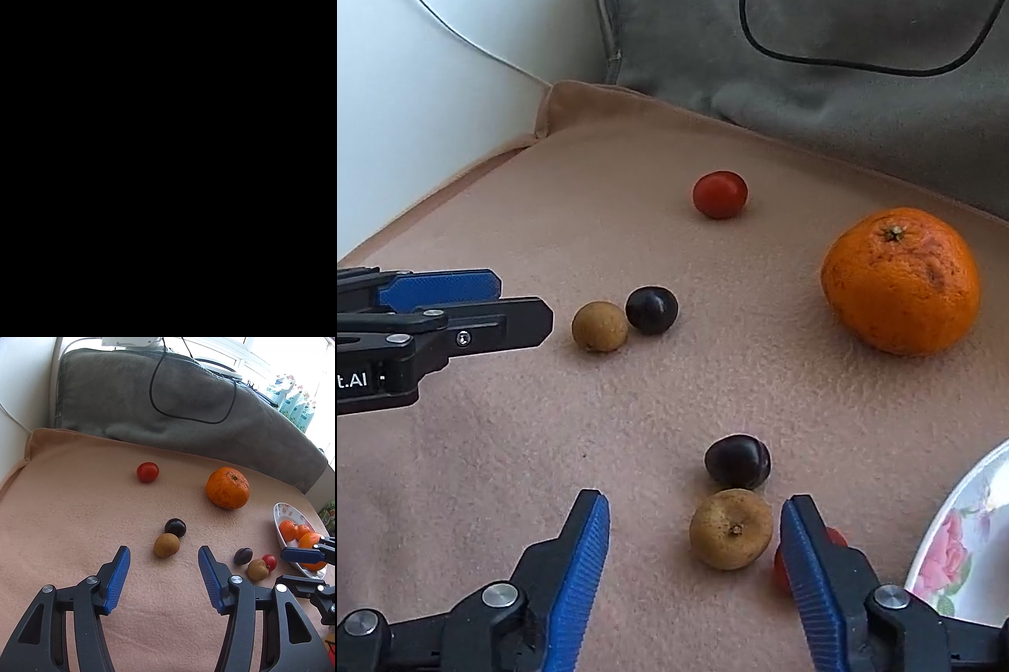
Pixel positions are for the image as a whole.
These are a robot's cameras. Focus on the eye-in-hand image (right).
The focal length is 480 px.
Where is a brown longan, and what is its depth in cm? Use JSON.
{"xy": [599, 325], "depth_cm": 21.9}
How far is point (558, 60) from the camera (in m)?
0.36
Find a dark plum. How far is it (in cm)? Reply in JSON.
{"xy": [651, 311], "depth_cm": 22.4}
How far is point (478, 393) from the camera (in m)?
0.22
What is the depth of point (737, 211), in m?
0.28
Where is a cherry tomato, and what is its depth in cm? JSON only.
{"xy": [719, 193], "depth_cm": 27.0}
